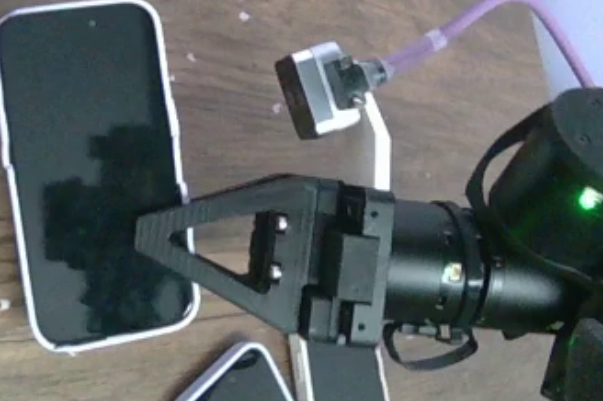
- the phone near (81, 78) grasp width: 3.1 in.
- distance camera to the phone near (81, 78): 12.8 in.
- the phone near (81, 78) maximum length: 6.1 in.
